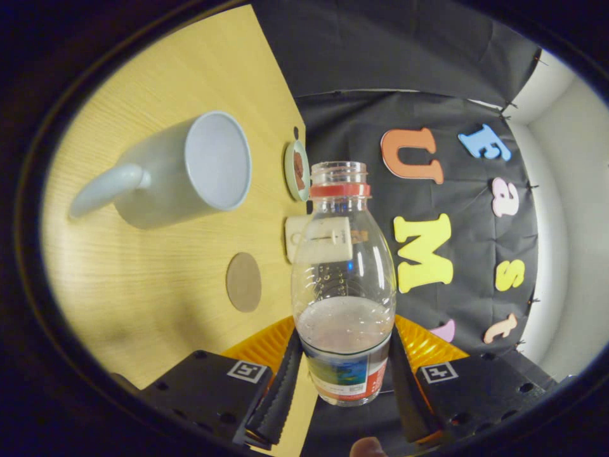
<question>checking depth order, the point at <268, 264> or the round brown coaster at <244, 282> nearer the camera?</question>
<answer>The round brown coaster at <244, 282>.</answer>
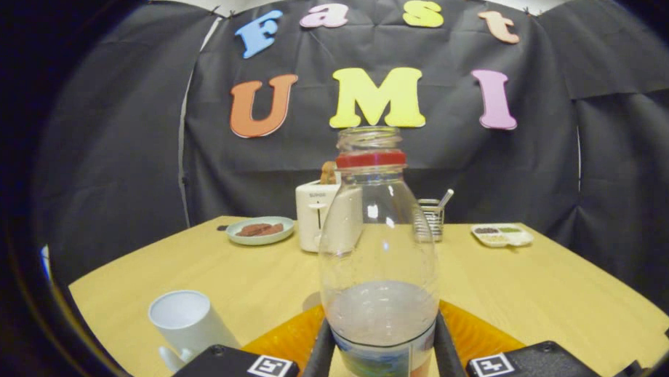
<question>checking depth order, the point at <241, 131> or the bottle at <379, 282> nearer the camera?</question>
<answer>The bottle at <379, 282>.</answer>
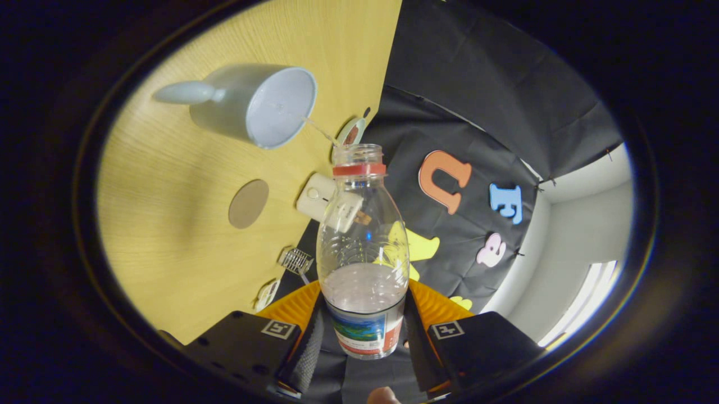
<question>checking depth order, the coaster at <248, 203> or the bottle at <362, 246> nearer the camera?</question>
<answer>The bottle.</answer>
